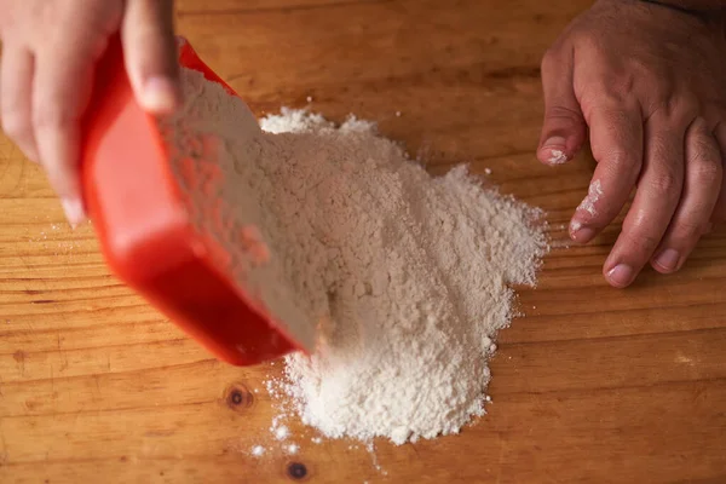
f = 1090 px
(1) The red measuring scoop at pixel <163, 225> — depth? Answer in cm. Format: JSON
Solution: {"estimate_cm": 45.6}
